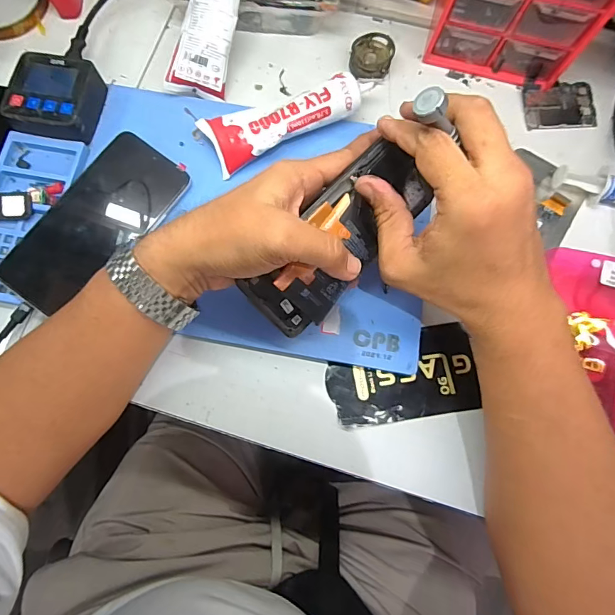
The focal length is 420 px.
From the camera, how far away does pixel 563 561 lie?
267 millimetres

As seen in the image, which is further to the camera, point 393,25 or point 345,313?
point 393,25

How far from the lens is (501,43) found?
1.265ft

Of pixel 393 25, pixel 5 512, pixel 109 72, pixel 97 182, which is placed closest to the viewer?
pixel 5 512

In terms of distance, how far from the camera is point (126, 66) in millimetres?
393

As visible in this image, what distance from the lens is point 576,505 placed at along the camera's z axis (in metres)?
0.27

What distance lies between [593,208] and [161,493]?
1.721ft

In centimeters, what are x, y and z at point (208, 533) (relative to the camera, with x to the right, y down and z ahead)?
(-10.8, 24.2, 45.2)

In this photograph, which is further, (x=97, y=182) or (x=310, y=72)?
(x=310, y=72)

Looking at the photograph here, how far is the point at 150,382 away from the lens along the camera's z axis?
0.33m

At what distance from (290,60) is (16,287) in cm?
32.6

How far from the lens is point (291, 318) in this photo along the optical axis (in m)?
0.31

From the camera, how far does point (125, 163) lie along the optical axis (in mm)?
340

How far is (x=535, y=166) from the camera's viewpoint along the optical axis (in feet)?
1.32

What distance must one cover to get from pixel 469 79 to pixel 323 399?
339 mm

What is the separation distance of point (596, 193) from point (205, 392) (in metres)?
0.38

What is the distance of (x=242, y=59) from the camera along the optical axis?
0.40 meters

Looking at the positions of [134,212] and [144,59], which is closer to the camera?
[134,212]

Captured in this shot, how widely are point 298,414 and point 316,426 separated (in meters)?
0.02

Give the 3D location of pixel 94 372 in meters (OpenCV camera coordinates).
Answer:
(-0.136, 0.042, 0.258)

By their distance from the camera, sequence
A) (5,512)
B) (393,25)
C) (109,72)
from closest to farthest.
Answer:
1. (5,512)
2. (109,72)
3. (393,25)

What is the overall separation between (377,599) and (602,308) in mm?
359

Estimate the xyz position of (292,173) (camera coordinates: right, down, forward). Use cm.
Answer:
(-1.0, -8.4, 26.0)
